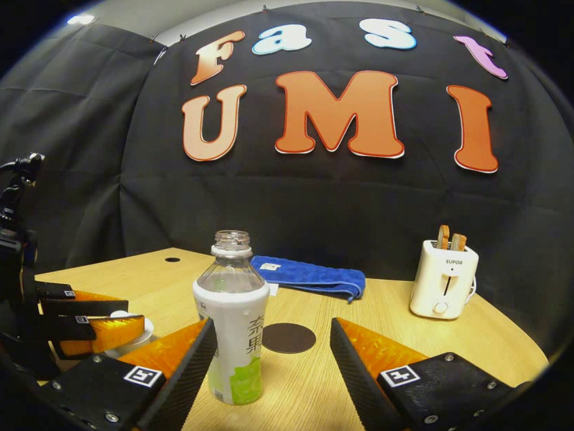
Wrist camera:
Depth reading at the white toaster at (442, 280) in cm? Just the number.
34.7
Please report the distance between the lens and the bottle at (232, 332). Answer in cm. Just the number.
14.5
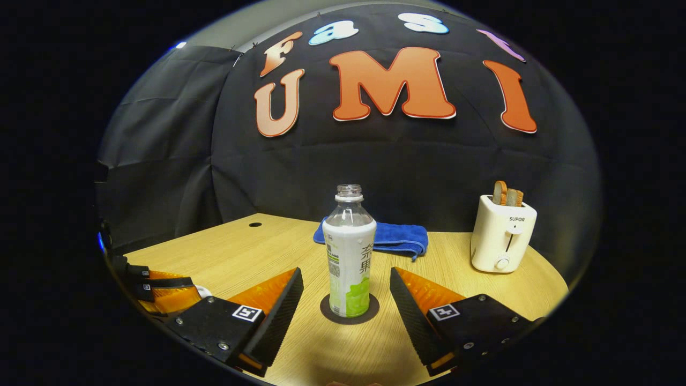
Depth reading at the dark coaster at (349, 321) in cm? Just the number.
19.3
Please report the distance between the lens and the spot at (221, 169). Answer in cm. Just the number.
74.2
